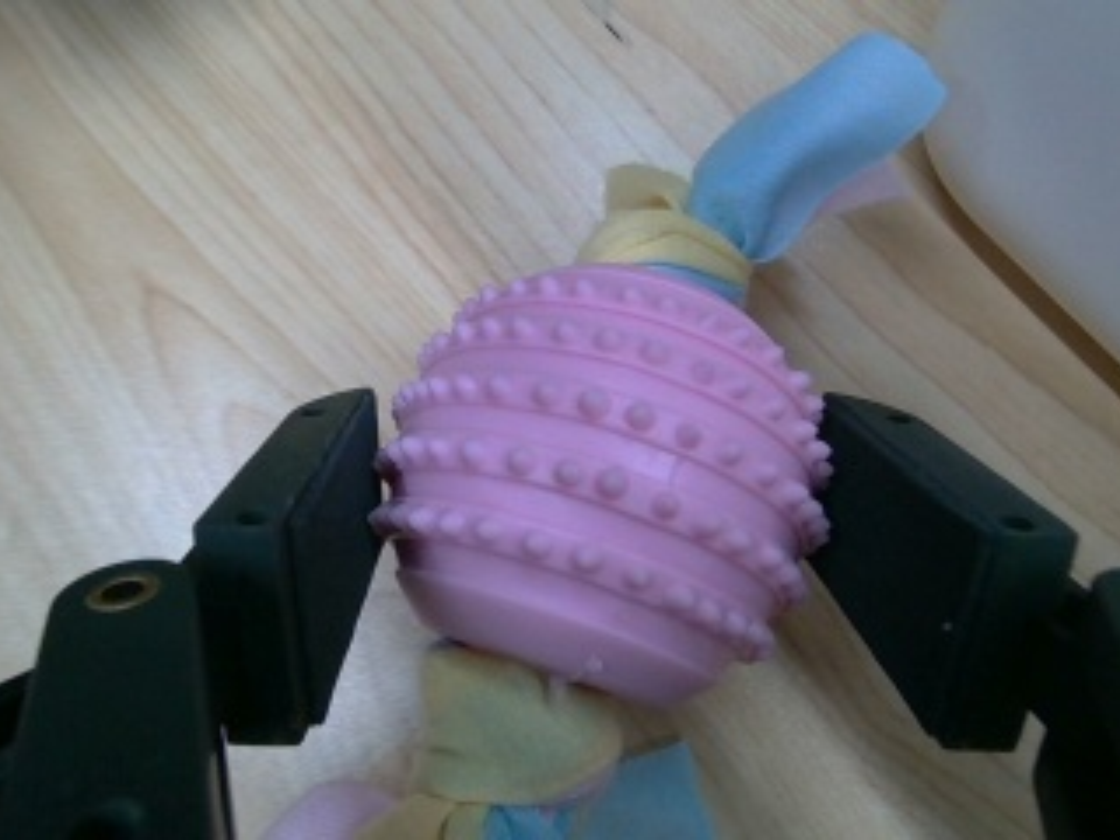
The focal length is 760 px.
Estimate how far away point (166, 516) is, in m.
0.137
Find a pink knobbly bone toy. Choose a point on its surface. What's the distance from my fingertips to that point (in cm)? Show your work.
Where the fingertips would meet: at (594, 464), depth ≈ 11.2 cm
Pink knobbly bone toy: at (603, 463), depth ≈ 7.5 cm
Forward = object depth - fingertip depth = 7.5 - 11.2 = -3.7 cm
Right of the fingertips ≈ -0.2 cm
Down from the fingertips ≈ -0.2 cm
Straight-line distance = √(forward² + right² + down²) = √((-3.7)² + (-0.2)² + (-0.2)²) = 3.7 cm
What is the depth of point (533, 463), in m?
0.076
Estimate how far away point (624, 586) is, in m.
0.074
